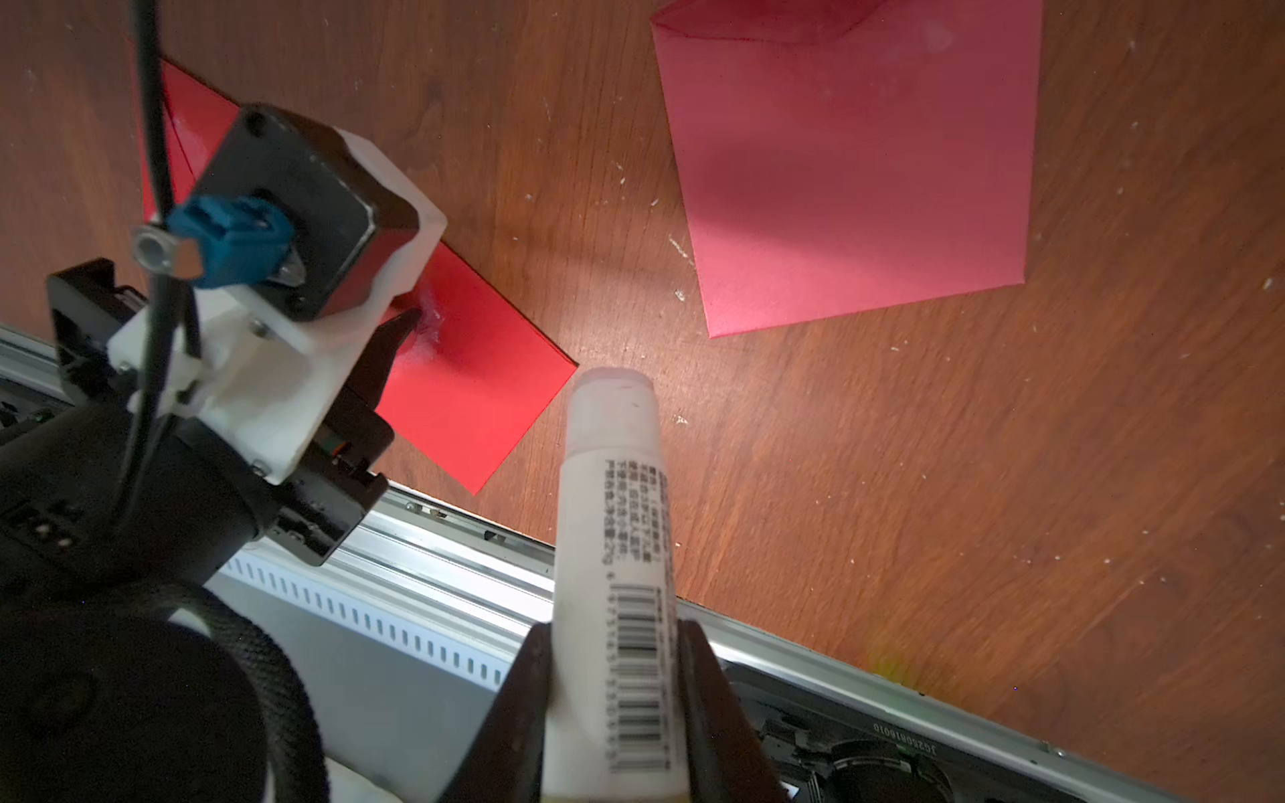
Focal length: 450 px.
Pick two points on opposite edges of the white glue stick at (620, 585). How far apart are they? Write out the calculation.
True size ≈ 2.2 cm
Edge pixels: (555, 585), (672, 585)
Size in pixels = 672 − 555 = 117 px
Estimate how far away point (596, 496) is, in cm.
8.8
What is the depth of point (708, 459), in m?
0.212
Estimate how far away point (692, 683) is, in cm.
7.7
